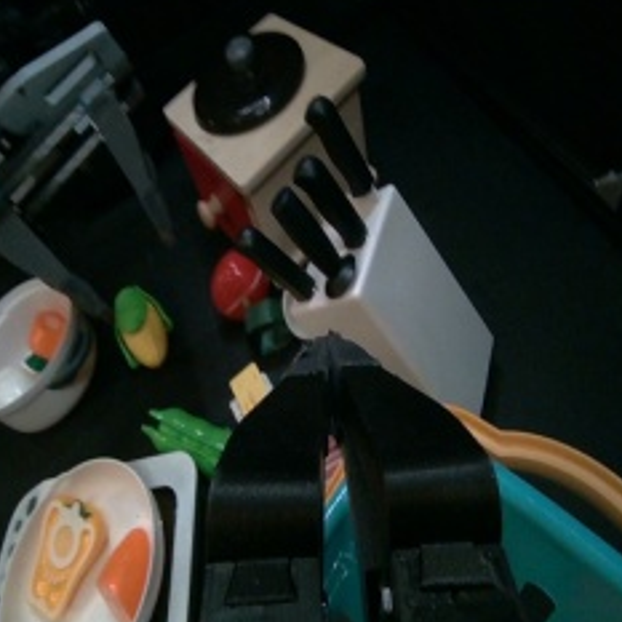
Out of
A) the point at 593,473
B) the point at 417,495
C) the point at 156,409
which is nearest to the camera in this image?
the point at 417,495

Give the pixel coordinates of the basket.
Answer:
(567, 580)

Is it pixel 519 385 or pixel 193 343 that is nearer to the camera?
pixel 519 385

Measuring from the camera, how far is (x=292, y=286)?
0.881ft

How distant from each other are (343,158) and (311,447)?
19.2 cm

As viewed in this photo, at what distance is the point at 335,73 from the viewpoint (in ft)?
1.237

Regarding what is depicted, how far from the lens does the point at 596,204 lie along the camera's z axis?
1.214 ft

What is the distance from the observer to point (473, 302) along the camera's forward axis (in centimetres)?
36.0

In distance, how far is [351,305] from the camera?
0.246 meters

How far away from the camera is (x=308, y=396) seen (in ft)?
0.329

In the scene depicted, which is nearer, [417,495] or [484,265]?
[417,495]

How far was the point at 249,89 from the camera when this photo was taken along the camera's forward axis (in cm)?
37.8

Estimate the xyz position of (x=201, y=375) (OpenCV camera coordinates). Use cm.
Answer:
(-10.3, 4.5, 39.3)

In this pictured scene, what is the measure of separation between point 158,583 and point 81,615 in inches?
2.43

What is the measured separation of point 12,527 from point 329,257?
33.0 centimetres

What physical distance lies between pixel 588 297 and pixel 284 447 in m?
0.344

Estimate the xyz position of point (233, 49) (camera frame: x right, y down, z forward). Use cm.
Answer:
(-7.3, -18.5, 39.1)

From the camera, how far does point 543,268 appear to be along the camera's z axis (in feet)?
1.182
